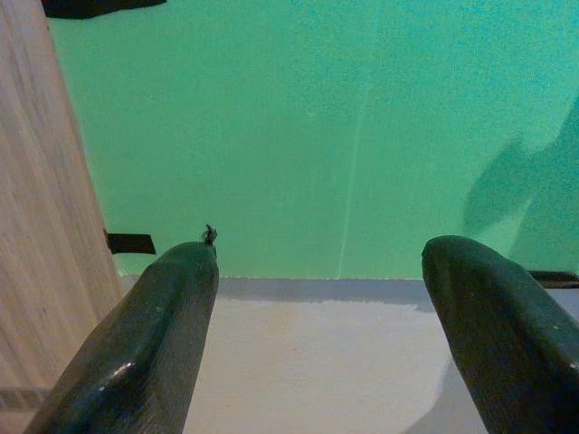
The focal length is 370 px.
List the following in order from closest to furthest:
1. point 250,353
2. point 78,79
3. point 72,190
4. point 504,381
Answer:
point 504,381, point 78,79, point 72,190, point 250,353

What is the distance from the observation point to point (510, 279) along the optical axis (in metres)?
0.070

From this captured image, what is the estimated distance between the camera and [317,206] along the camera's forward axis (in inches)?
9.12

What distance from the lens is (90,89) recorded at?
193 millimetres

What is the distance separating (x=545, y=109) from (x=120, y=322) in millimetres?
231

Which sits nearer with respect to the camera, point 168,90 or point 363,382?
point 168,90

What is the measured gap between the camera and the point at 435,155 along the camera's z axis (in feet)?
0.700

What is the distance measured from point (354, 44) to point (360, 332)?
0.714 ft

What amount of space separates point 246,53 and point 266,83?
0.69 inches

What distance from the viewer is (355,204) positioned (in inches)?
9.09

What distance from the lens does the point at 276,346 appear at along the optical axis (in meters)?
0.313

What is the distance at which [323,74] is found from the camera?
0.626 ft

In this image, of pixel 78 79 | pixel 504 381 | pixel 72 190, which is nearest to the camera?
pixel 504 381

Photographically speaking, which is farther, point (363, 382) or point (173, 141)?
point (363, 382)

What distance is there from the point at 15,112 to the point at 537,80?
0.968 ft

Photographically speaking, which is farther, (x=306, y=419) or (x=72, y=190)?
(x=306, y=419)

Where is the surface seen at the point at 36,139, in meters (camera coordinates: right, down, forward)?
(-0.159, -0.051, 0.226)

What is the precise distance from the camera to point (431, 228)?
24.0cm

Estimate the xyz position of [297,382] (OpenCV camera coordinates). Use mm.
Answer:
(4, 150, 340)

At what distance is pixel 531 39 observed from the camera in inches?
7.16

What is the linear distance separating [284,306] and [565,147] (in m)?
0.212

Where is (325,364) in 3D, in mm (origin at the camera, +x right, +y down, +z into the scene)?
(29, 128, 327)

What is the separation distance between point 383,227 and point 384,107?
7.8 cm
